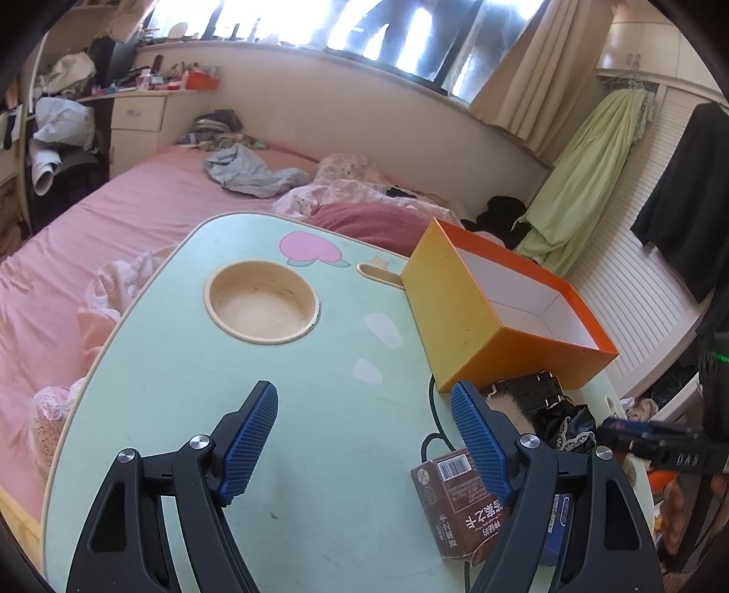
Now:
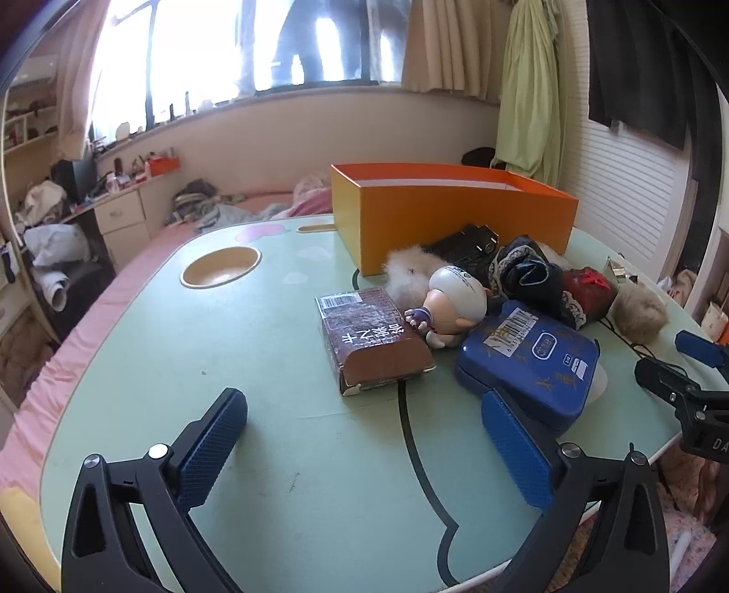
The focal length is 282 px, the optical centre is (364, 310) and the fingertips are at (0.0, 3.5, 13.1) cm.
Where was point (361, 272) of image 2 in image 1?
[436, 383]
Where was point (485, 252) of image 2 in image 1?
[551, 410]
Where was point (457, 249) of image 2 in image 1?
[530, 396]
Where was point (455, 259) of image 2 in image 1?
[528, 409]
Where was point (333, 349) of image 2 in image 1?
[444, 522]
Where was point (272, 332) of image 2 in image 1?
[347, 464]
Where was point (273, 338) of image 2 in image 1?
[350, 474]
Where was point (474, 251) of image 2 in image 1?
[544, 404]
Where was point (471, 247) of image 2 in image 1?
[542, 397]
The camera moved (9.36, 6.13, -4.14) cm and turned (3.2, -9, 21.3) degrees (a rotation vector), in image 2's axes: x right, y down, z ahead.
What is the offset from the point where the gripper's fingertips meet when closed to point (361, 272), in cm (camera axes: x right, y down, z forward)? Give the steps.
In image 1: (436, 383)
Lens distortion: small
With the camera's turn undone = (436, 383) rotated by (-3.2, 9, -21.3) degrees = (513, 363)
Shift in x = 513 - 361 = 152 px
Pixels from centre = 513 - 364 = 149 px
Depth = (focal length * move right - pixels from centre * move ahead) / shift = (282 * 9.36 - 149 * (-4.14)) / 152 = (2639.52 - (-616.86)) / 152 = 3256.38 / 152 = 21.4 cm
Right of the camera = (x - centre x) * depth / focal length = (361 - 364) * 21.4 / 282 = -0.2 cm
Down from the camera = (y - centre y) * depth / focal length = (272 - 310) * 21.4 / 282 = -2.9 cm
From the fingertips = (right, down, depth) - fingertips = (-0.2, -2.9, 21.4) - (0.0, 3.5, 13.1) = (-0.2, -6.4, 8.3) cm
If I closed now, would that point be between the fingertips? no
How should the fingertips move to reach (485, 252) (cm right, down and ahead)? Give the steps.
In image 1: (551, 410)
Lens distortion: too large to triangulate
Estimated depth ~ 17.4 cm
Right of the camera ~ 8.1 cm
Down from the camera ~ -3.9 cm
From the fingertips = (right, down, depth) - fingertips = (8.1, -3.9, 17.4) - (0.0, 3.5, 13.1) = (8.1, -7.4, 4.3) cm
If I closed now, would that point be between the fingertips? no
